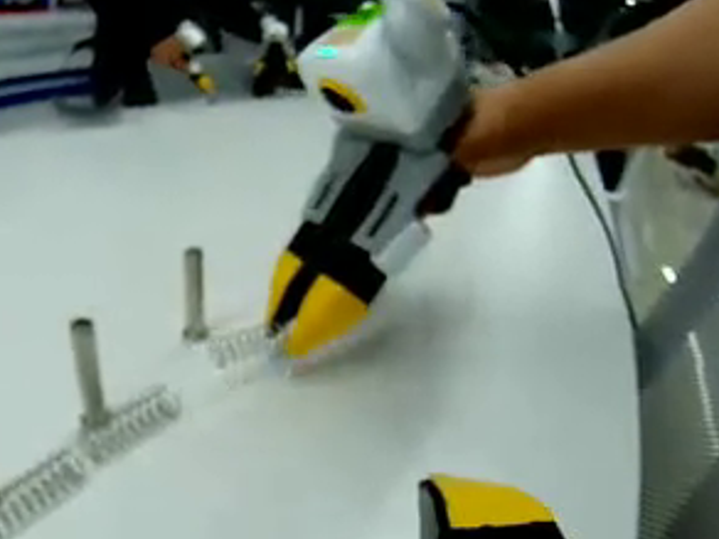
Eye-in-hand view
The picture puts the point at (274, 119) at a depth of 1.115 metres.
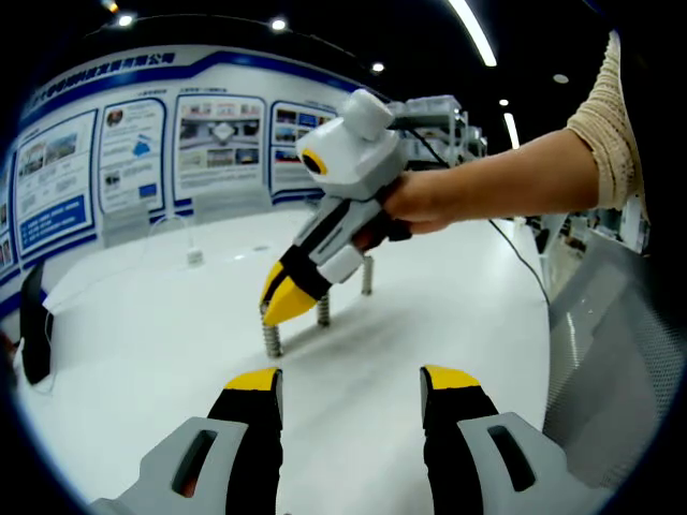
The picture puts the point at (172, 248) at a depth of 0.538 metres.
